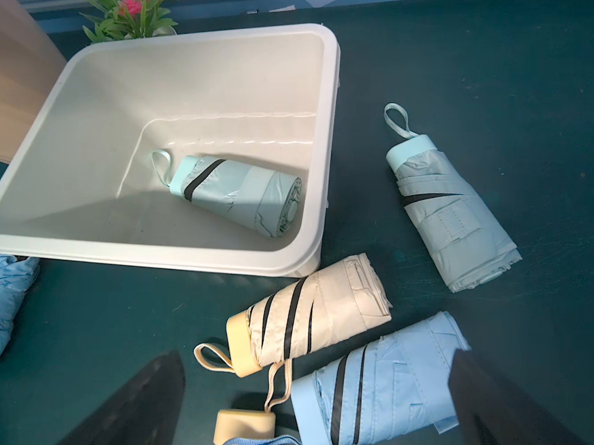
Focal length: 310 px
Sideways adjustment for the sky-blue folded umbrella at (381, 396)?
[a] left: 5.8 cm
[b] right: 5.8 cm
b

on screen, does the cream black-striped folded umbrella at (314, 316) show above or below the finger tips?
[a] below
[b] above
b

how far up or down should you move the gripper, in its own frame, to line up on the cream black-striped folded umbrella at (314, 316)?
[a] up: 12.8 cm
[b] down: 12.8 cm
b

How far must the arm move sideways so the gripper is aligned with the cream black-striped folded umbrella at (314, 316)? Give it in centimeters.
Right: 0.2 cm.

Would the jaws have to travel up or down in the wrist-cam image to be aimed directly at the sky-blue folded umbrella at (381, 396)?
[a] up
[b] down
b

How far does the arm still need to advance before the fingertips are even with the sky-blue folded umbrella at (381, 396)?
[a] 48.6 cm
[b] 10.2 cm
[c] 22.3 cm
b

